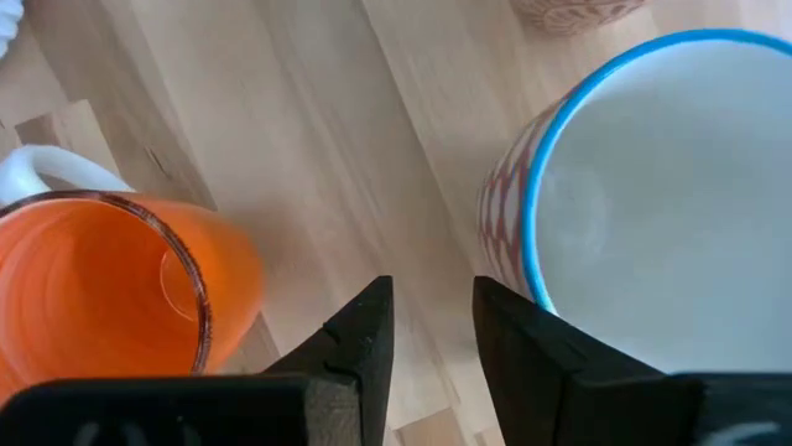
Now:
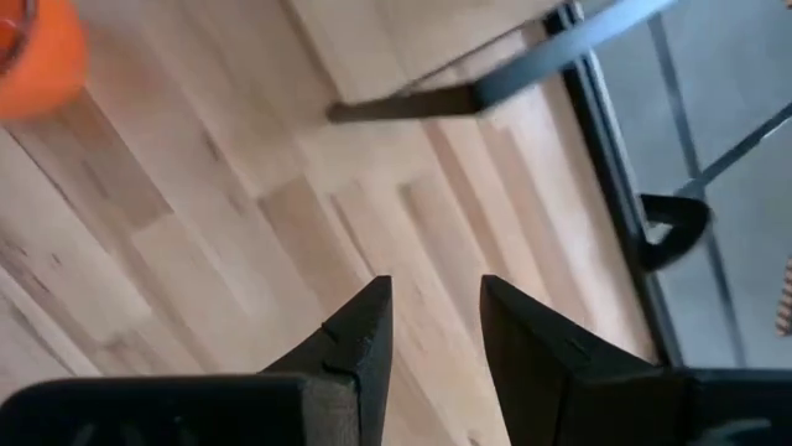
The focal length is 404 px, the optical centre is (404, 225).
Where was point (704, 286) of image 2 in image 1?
out of view
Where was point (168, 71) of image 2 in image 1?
[331, 291]
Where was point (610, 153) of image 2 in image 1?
out of view
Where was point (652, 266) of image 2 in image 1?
out of view
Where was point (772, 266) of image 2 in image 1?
out of view
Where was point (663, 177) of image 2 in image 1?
out of view
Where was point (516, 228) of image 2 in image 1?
out of view
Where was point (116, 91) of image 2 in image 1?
[282, 308]
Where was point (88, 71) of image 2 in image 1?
[262, 290]
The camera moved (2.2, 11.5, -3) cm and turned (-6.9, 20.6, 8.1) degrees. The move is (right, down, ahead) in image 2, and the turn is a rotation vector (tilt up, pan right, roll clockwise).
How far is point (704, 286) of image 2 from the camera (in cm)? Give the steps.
Same point in image 1: out of view, so can't triangulate
Estimated depth ≈ 180.9 cm
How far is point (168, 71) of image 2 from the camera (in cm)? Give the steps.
Same point in image 1: (331, 291)
Lens distortion: small
Corrected for the turn = (331, 291) rotated by (6.9, -20.6, -8.1) degrees = (174, 269)
Disparity in y = 269 − 71 = 198 px
Pixels from centre = 269 − 225 = 44 px
Depth = (focal length × move down − pixels from centre × move ahead) ÷ disparity = (404 × 11.5 − 44 × (-3)) ÷ 198 = (4646 − (-132)) ÷ 198 = 4778 ÷ 198 = 24.1 cm
